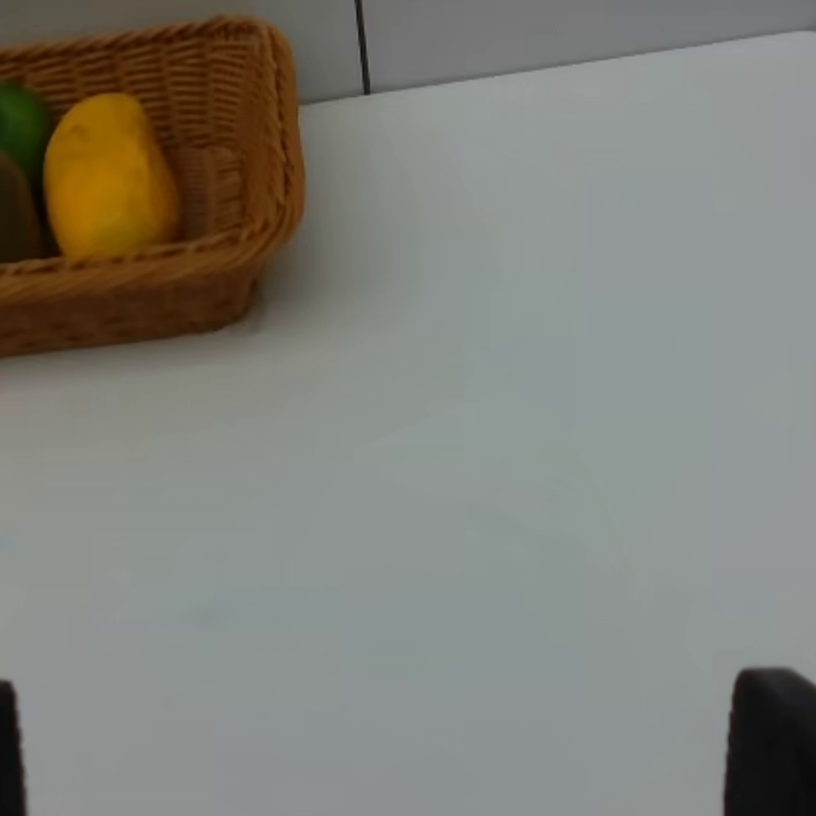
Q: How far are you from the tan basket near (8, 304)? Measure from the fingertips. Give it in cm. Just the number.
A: 38.3
